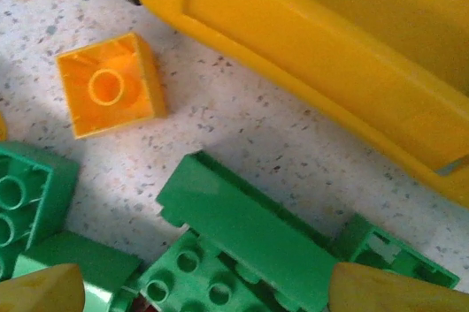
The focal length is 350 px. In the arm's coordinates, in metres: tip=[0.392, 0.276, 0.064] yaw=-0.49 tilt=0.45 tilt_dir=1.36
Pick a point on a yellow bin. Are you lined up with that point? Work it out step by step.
Yellow bin: at (372, 74)
Spot straight below the gripper: (214, 252)
Offset right in the image ≈ 0.044 m
Offset up in the image ≈ 0.055 m
Image right, in the arm's axes = (cos(yaw), sin(yaw)) = (cos(-0.49), sin(-0.49)) = (0.882, -0.471)
Image up, in the arm's axes = (-sin(yaw), cos(yaw)) = (0.471, 0.882)
Move = offset right · image right + offset up · image up = 0.044 · (0.882, -0.471) + 0.055 · (0.471, 0.882) = (0.065, 0.028) m
New position = tip + move = (0.392, 0.276) + (0.065, 0.028) = (0.457, 0.304) m
Length of the move = √(0.065² + 0.028²) = 0.071 m
Lined up (within 0.02 m)? 0.071 ≥ 0.02, so no
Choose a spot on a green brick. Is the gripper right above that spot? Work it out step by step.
Green brick: at (109, 270)
Spot straight below the gripper: (214, 252)
Offset right in the image ≈ -0.042 m
Offset up in the image ≈ -0.011 m
Image right, in the arm's axes = (cos(yaw), sin(yaw)) = (cos(-0.49), sin(-0.49)) = (0.882, -0.471)
Image up, in the arm's axes = (-sin(yaw), cos(yaw)) = (0.471, 0.882)
Move = offset right · image right + offset up · image up = -0.042 · (0.882, -0.471) + (-0.011) · (0.471, 0.882) = (-0.042, 0.010) m
New position = tip + move = (0.392, 0.276) + (-0.042, 0.010) = (0.350, 0.286) m
Length of the move = √((-0.042)² + 0.010²) = 0.043 m
Lined up (within 0.02 m)? 0.043 ≥ 0.02, so no
